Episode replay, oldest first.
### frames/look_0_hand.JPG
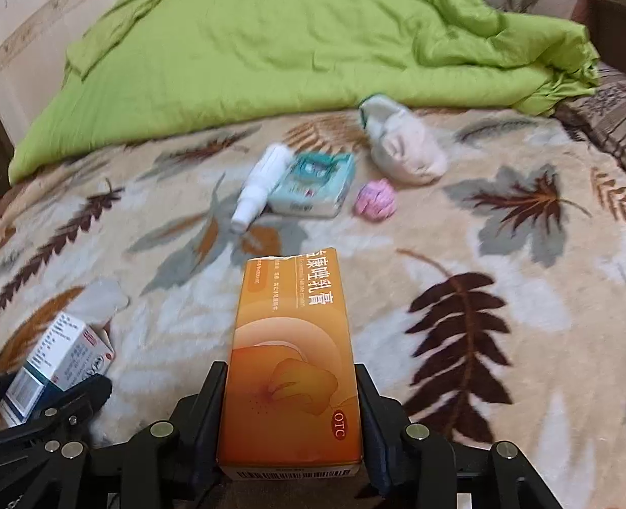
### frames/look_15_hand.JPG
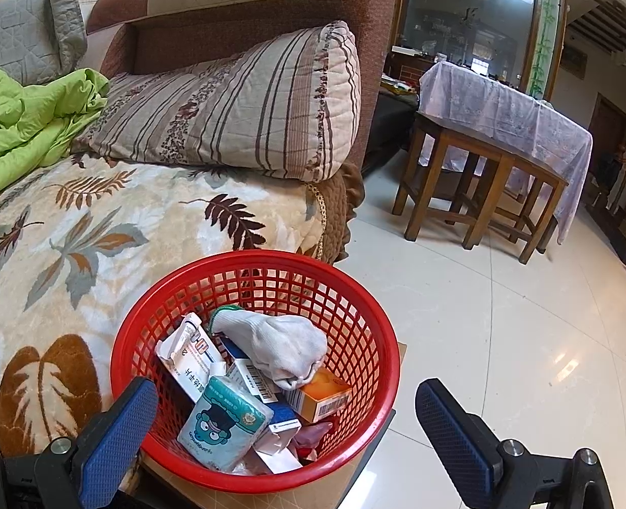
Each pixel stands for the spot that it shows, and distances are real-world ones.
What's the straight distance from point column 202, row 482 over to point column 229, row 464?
3.4 in
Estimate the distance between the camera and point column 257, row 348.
9.4 in
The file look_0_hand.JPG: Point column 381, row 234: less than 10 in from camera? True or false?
True
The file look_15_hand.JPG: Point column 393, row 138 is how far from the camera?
71.2 in
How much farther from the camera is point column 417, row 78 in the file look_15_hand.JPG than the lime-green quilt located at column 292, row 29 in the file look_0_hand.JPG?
75.2 in
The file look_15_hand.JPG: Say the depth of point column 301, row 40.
18.0 in
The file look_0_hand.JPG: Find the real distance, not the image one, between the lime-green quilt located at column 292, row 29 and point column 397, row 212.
17.1 in
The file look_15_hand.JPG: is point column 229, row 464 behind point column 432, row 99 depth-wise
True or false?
False
